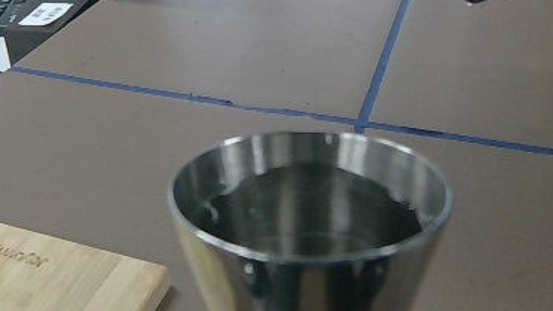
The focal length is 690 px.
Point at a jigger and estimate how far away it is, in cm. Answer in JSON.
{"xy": [306, 229], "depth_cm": 15.4}
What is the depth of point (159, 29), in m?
0.858
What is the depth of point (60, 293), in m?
0.454
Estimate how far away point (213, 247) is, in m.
0.104
